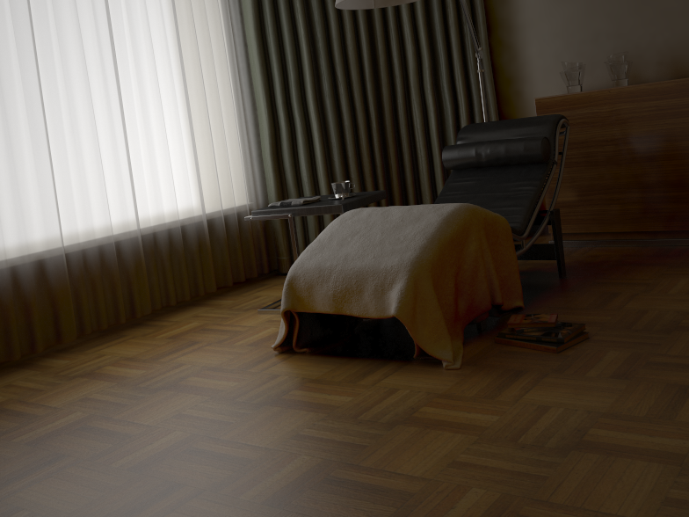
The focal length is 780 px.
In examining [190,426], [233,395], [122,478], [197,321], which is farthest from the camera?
[197,321]

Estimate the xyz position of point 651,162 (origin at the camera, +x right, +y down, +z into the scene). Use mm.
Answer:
(1677, -525, 4193)

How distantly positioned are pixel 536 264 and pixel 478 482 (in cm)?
249

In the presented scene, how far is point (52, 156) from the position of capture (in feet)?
12.1

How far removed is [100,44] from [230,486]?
2.59 meters

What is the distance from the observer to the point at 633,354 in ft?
8.64

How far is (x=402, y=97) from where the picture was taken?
4.84 m

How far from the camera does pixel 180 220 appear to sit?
14.2 feet

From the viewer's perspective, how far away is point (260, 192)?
4803mm

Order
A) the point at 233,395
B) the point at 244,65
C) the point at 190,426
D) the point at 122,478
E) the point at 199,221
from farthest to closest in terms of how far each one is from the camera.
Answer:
the point at 244,65 → the point at 199,221 → the point at 233,395 → the point at 190,426 → the point at 122,478

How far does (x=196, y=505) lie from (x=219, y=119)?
290 centimetres

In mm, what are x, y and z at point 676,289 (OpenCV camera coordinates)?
(1428, 132, 3358)

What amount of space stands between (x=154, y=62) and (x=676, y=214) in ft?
9.62

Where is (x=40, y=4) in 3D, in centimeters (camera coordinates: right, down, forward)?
(-143, -119, 357)

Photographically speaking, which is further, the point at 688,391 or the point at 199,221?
the point at 199,221

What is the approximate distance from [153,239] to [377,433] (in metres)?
2.27

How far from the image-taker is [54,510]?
2.08 m

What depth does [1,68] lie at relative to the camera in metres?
3.43

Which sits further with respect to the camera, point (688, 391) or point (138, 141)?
point (138, 141)

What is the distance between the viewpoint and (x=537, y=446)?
2.06 metres

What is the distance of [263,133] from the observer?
474 cm

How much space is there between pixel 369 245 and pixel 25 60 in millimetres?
1856
